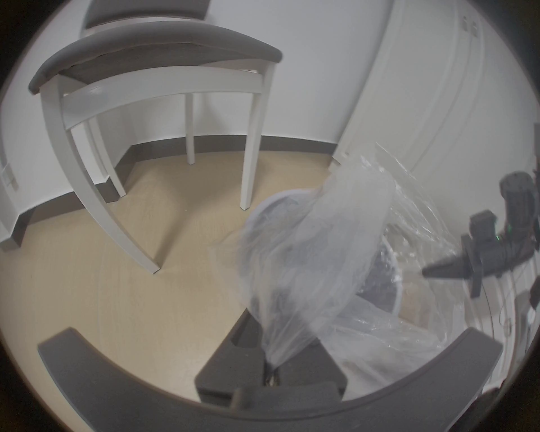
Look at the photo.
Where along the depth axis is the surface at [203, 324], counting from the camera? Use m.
0.263 m
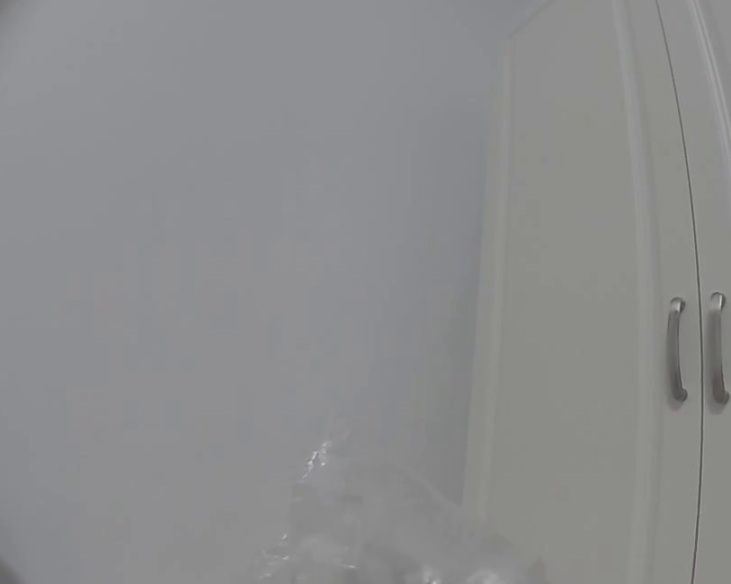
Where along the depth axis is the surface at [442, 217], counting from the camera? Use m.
1.127 m
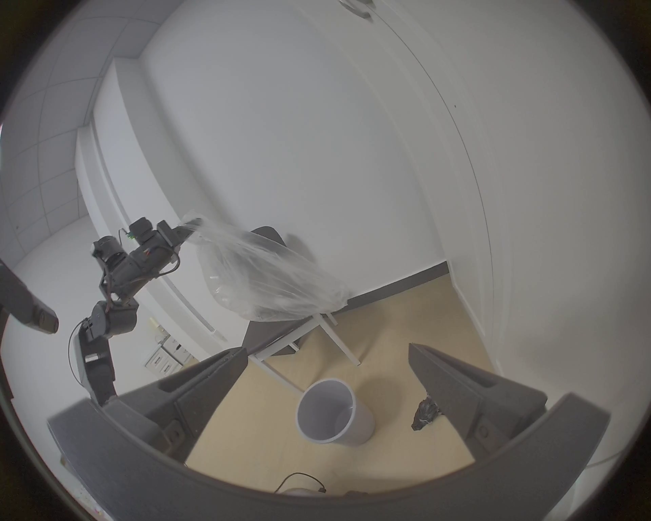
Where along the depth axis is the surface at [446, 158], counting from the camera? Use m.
0.284 m
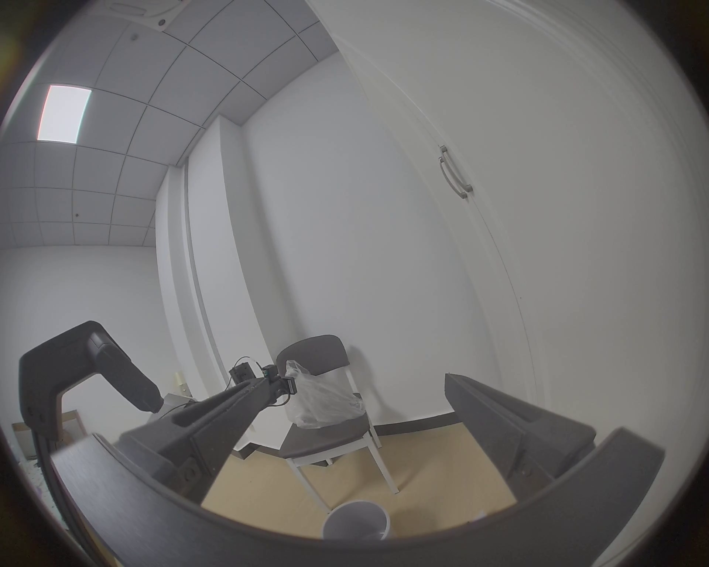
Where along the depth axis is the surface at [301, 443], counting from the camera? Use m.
0.617 m
